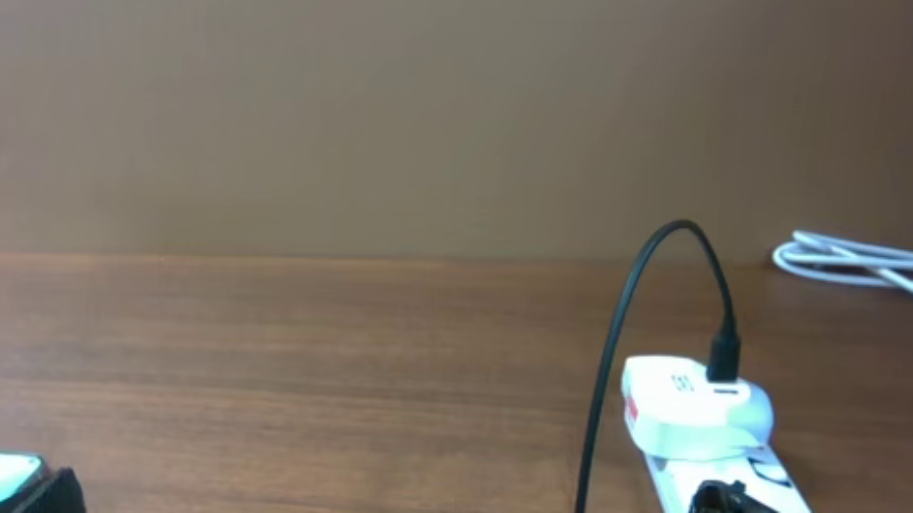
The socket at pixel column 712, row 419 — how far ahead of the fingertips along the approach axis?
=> Roughly 191 millimeters.
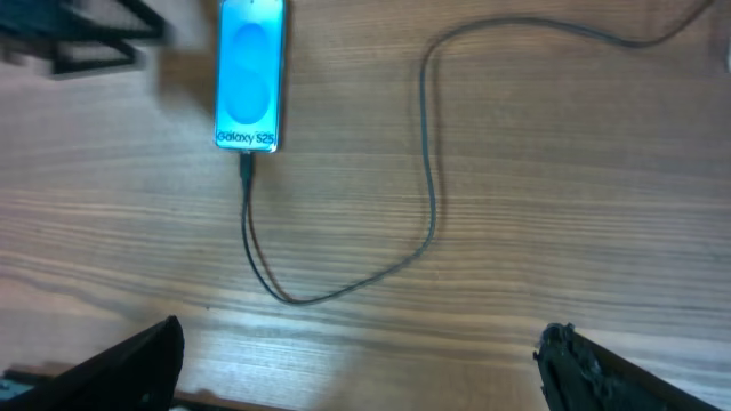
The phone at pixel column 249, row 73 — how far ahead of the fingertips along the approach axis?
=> Roughly 301 millimeters.
